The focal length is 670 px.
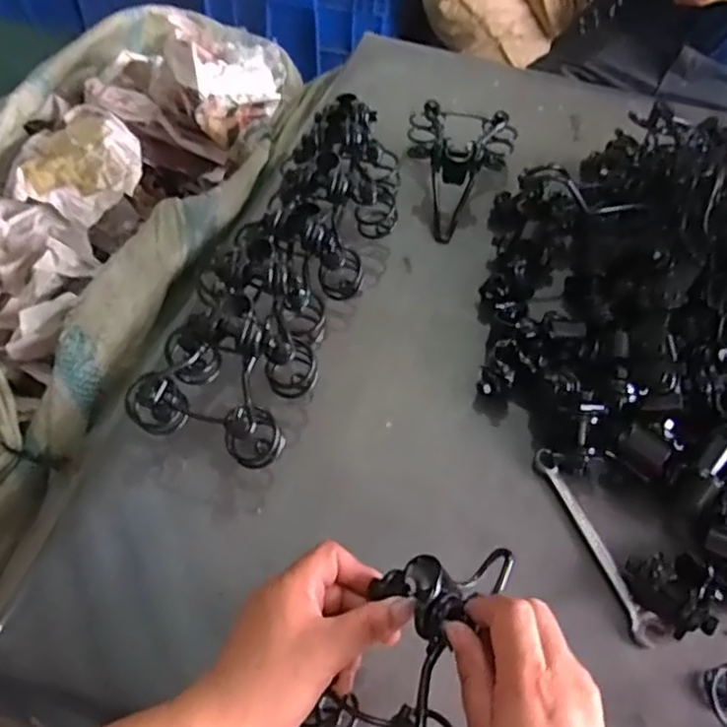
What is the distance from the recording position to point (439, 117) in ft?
2.578

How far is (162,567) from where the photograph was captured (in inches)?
19.55

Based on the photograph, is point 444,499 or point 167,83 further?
point 167,83

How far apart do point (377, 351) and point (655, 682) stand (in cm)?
35.1

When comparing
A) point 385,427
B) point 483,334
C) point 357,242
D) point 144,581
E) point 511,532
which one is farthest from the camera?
point 357,242

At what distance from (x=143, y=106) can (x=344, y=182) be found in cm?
35.4

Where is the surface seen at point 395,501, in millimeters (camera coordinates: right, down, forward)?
(26, 112, 541)

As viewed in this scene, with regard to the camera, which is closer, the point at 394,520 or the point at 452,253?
the point at 394,520

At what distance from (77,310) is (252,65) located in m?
0.383

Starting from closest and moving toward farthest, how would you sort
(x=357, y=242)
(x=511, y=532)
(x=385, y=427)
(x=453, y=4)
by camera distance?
(x=511, y=532) < (x=385, y=427) < (x=357, y=242) < (x=453, y=4)

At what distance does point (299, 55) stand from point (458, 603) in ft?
6.199

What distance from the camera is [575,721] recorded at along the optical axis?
335mm

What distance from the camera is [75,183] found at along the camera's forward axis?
0.743 meters

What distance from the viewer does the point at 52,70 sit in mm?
815

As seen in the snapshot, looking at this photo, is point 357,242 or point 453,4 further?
point 453,4

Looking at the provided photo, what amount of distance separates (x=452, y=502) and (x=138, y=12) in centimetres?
81.2

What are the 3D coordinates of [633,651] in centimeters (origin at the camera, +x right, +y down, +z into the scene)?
(19.8, 21.1, 49.1)

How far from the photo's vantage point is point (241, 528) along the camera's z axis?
0.524 meters

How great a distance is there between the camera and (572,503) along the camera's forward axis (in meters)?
0.553

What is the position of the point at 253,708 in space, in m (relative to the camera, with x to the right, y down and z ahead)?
(-0.059, 0.185, 0.361)

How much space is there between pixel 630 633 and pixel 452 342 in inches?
11.57

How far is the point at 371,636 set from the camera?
0.396 meters

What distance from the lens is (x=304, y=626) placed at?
389mm
